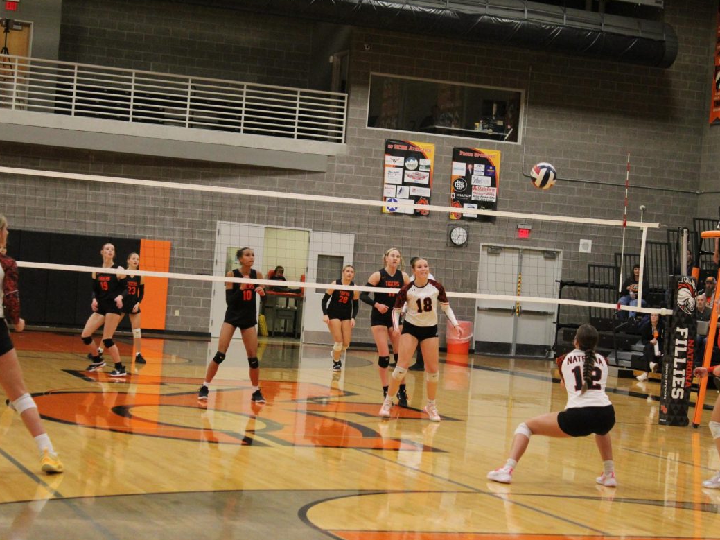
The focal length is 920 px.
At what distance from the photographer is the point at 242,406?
10.2 m

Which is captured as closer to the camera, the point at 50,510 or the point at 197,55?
the point at 50,510

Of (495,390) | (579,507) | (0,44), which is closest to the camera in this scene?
(579,507)

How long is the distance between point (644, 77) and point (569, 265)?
4975 mm

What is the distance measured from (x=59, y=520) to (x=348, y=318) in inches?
389

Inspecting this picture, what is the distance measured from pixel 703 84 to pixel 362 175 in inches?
350

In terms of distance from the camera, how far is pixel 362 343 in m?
20.9

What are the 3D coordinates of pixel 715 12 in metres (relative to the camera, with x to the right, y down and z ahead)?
(8.62, -6.23, 22.16)

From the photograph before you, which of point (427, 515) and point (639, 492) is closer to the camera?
point (427, 515)

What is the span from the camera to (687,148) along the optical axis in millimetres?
22408

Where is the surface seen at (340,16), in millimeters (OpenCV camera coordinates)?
(-392, -5139, 18631)

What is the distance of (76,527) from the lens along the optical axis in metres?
4.95

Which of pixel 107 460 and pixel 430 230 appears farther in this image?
pixel 430 230

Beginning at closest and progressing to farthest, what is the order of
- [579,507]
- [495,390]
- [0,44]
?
[579,507], [495,390], [0,44]

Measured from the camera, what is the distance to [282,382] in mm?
12873

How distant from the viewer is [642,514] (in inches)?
252

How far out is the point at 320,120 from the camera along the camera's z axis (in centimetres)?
2245

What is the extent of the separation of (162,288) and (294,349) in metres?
3.33

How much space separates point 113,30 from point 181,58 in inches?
65.1

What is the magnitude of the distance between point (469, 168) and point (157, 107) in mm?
7086

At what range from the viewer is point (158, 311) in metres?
19.9

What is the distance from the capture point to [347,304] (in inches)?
578

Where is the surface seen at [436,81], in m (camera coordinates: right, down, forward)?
(1.76, -4.30, 20.96)
